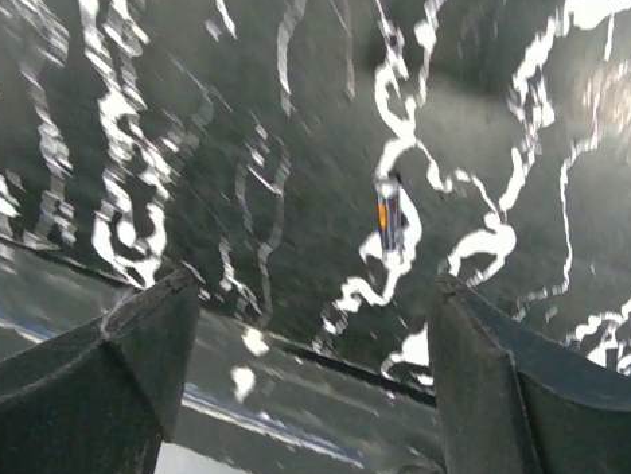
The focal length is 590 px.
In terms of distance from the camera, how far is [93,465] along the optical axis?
89mm

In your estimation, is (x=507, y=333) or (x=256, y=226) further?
(x=256, y=226)

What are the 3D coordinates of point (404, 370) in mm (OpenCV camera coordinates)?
(47, 70, 306)

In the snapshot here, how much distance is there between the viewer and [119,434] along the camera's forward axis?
0.099 metres

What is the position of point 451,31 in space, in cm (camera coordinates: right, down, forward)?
(5.0, -7.6, 21.1)

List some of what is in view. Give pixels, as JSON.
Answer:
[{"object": "orange band", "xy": [388, 218]}]

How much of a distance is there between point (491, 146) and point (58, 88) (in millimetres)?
203

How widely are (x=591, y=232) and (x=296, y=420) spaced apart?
20.6cm

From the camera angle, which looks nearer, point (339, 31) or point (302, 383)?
point (339, 31)

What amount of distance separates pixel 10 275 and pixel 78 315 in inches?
1.94

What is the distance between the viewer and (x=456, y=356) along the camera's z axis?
0.115 m

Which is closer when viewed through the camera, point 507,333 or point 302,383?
point 507,333

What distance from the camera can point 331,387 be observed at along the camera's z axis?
12.96 inches

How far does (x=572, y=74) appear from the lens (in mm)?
205

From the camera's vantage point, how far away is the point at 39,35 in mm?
269

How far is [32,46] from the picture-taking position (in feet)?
0.897

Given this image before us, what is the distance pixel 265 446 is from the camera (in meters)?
0.376

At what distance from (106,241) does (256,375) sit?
0.113 m
